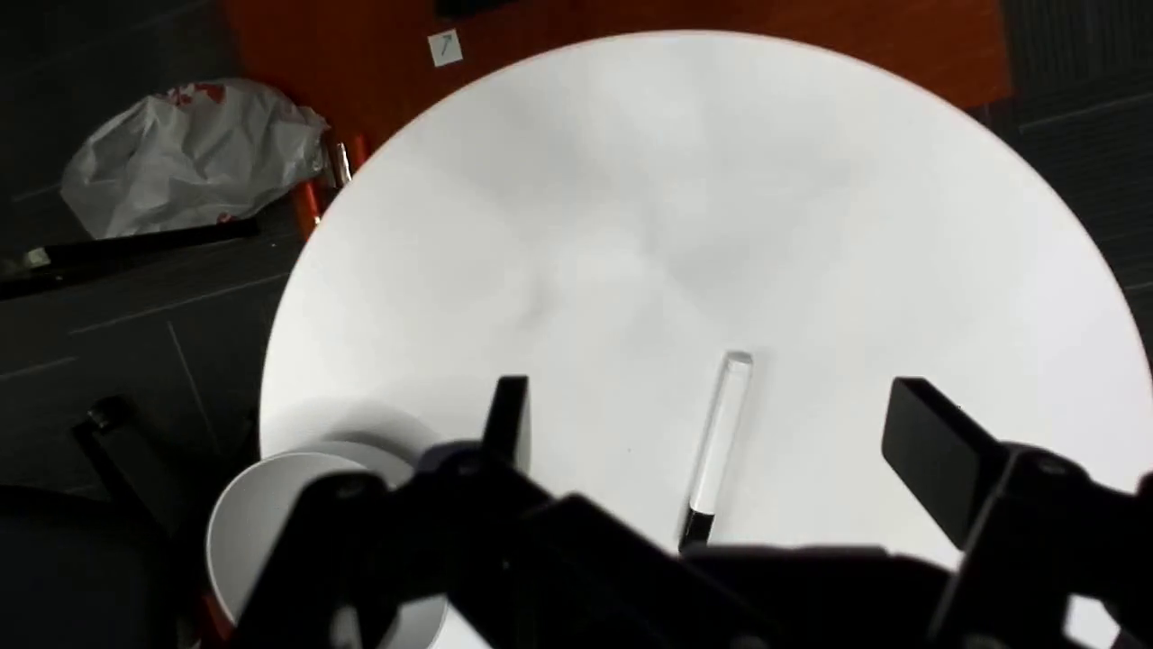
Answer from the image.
The physical width of the plastic bag at (202, 154) comes out to 22.8 cm.
Between the plastic bag at (202, 154) and the marker at (730, 390), the lens is nearest to the marker.
Taking depth into account, the marker at (730, 390) and the plastic bag at (202, 154) are 96.2 cm apart.
